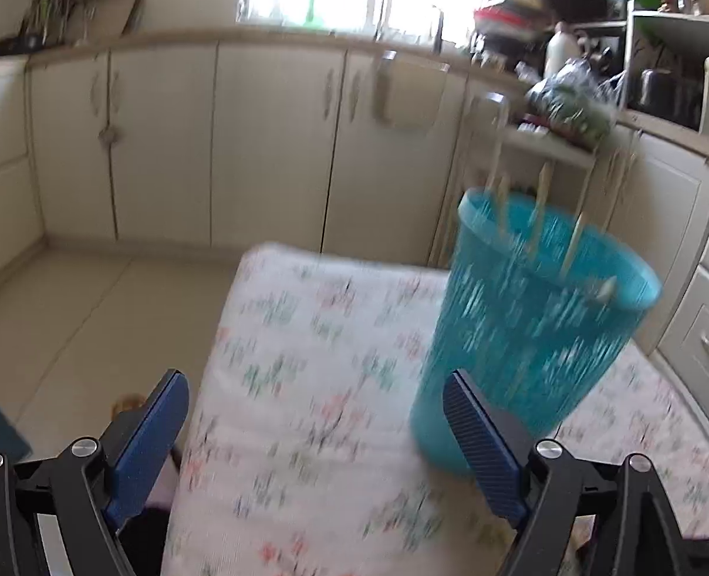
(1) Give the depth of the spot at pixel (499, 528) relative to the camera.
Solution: 180 millimeters.
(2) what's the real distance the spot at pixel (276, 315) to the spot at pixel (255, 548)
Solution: 210 millimeters.
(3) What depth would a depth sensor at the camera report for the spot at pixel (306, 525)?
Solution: 169 millimeters.
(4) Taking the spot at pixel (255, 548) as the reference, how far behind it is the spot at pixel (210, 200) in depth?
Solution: 911 millimeters.
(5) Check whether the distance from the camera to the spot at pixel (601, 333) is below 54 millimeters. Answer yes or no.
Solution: No.
